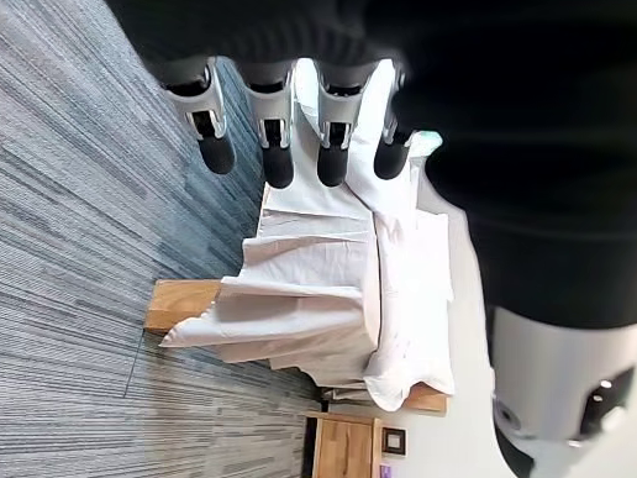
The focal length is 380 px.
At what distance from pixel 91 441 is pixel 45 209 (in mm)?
456

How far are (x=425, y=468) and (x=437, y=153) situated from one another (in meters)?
2.081

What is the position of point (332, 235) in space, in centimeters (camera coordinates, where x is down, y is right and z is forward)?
(-0.8, 3.2, 85.1)

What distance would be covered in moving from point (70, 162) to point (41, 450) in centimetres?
51.1

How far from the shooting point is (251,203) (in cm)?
131.8

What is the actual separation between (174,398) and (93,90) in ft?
2.354

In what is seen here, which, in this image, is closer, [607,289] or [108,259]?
[607,289]

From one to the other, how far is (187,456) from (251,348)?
0.423 meters

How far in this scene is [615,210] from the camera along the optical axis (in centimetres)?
6.2

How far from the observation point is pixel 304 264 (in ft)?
2.756

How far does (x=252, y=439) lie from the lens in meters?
1.324

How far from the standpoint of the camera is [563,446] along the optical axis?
4.30 inches

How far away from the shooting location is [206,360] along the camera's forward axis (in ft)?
3.579

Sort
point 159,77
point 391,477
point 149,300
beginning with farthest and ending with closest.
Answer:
point 391,477 > point 149,300 > point 159,77

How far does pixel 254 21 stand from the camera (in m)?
0.075

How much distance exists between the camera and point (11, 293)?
0.632 metres

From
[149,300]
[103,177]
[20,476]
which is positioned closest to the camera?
[20,476]

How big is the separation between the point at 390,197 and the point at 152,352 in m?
0.667

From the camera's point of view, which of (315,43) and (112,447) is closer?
(315,43)

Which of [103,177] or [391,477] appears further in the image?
[391,477]

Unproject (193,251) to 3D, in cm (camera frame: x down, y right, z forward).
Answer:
(3.4, -33.5, 104.6)

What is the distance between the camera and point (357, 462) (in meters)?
1.621

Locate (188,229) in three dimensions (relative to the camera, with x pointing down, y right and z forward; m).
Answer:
(-0.024, -0.340, 1.026)
